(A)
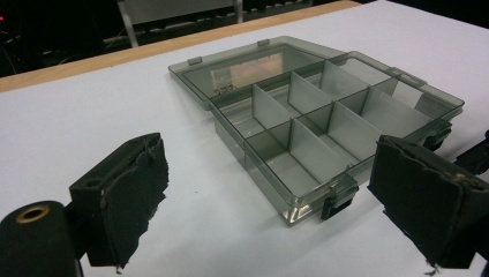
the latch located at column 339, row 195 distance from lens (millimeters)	172
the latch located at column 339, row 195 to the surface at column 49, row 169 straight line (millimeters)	254
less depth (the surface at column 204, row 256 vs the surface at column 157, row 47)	surface at column 204, row 256
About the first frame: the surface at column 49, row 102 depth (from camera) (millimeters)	309
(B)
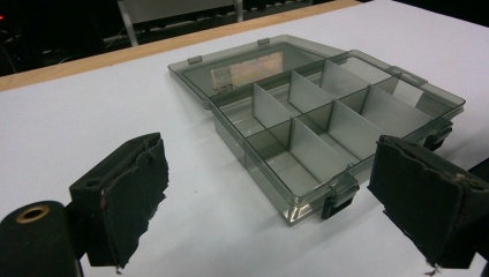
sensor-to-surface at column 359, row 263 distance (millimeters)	168
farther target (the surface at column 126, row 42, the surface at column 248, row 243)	surface at column 126, row 42
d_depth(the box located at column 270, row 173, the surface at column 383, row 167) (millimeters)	84
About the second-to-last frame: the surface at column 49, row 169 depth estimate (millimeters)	232
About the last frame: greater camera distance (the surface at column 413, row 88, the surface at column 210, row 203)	surface at column 413, row 88
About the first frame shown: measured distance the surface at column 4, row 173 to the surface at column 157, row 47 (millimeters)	289
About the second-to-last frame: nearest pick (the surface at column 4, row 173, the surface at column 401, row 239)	surface at column 401, row 239
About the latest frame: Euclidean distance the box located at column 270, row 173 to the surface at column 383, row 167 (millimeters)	91
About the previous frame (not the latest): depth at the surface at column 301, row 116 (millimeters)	220
